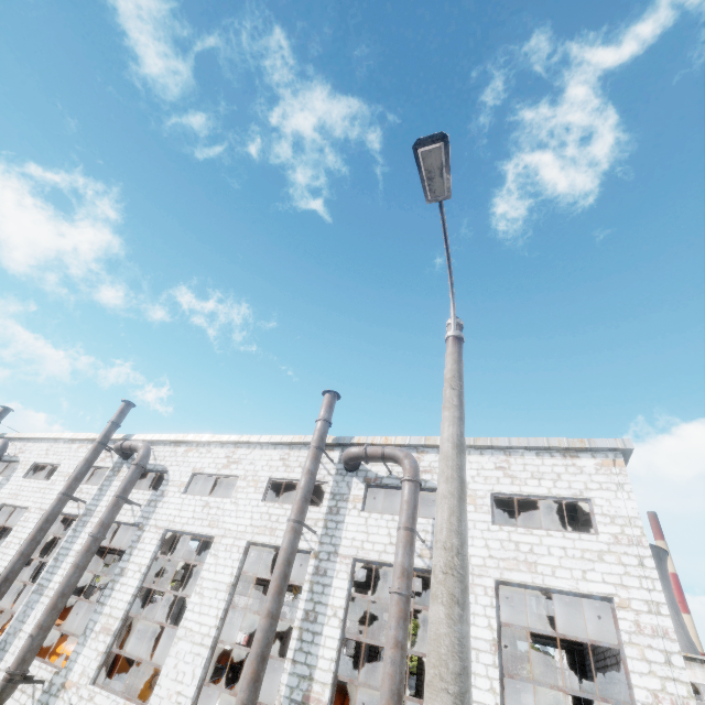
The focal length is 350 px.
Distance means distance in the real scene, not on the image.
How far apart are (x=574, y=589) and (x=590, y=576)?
0.59 metres

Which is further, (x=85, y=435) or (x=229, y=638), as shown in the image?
(x=229, y=638)

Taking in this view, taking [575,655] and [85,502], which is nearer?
[85,502]

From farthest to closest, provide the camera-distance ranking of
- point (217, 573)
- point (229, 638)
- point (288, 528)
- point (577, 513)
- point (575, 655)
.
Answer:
point (229, 638), point (575, 655), point (577, 513), point (217, 573), point (288, 528)

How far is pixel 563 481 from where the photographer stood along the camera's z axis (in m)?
11.3

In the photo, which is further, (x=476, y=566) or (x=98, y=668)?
(x=98, y=668)

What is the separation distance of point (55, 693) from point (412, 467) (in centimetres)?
1507

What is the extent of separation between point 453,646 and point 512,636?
26.2 metres

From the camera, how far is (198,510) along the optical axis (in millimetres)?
15523

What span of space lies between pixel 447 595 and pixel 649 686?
9.30m

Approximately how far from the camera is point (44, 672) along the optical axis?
43.3 ft

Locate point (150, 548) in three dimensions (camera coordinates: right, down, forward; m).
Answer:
(-8.68, 8.39, 15.13)

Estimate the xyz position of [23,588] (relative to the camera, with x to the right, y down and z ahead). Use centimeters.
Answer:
(-3638, 2614, 3900)

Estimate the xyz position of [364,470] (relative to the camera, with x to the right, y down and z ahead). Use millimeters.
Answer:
(459, 4701, 13992)

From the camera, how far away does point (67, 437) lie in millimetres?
22234

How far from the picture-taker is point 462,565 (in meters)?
3.42

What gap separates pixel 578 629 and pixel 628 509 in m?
17.8

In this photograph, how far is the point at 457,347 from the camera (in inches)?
205

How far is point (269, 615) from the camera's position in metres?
10.6

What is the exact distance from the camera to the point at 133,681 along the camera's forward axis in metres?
17.3

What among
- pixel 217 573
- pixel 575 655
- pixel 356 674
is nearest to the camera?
pixel 217 573

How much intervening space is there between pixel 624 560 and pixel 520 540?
2.54 m

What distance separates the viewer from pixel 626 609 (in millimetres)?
8961
